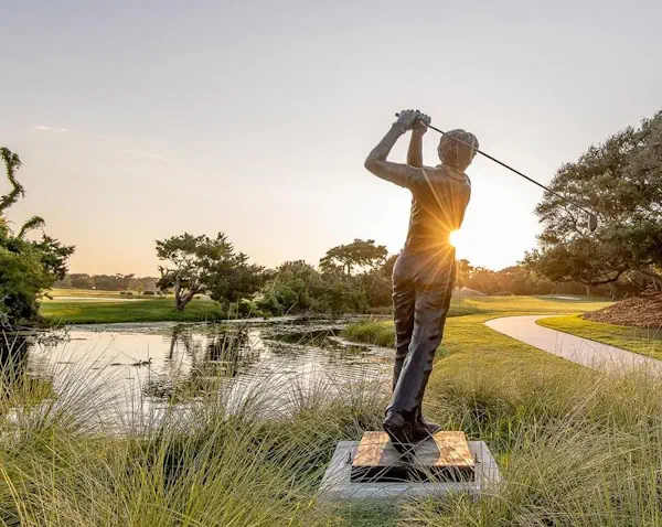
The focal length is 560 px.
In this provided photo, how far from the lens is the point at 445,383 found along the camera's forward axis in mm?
6961

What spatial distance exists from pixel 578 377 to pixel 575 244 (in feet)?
60.2

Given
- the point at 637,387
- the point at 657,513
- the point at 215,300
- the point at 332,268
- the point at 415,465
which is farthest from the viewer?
the point at 332,268

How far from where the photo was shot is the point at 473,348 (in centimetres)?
1481

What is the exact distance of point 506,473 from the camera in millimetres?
3410

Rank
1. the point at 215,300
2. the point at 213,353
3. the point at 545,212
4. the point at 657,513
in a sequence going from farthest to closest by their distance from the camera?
the point at 215,300 > the point at 545,212 > the point at 213,353 > the point at 657,513

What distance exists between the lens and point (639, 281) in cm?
2945

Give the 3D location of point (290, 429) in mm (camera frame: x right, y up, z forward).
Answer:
(-374, -1541, 5223)

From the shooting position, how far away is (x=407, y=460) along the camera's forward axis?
157 inches

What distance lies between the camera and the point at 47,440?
4238mm

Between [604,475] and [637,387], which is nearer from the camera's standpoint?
[604,475]

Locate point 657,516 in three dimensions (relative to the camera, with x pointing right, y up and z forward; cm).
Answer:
(147, -114, 253)

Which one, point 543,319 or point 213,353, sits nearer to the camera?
point 213,353

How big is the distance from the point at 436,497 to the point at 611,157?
83.9ft

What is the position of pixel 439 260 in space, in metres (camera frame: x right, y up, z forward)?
(0.83, 0.02, 4.31)

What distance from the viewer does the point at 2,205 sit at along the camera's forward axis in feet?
87.8

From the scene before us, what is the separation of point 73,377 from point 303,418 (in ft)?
7.09

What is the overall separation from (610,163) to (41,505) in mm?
27252

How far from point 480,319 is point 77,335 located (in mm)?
18932

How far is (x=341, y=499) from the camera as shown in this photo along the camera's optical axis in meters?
3.64

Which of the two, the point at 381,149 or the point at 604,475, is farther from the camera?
the point at 381,149

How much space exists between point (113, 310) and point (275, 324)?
424 inches

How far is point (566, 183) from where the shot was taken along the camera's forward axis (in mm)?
26438
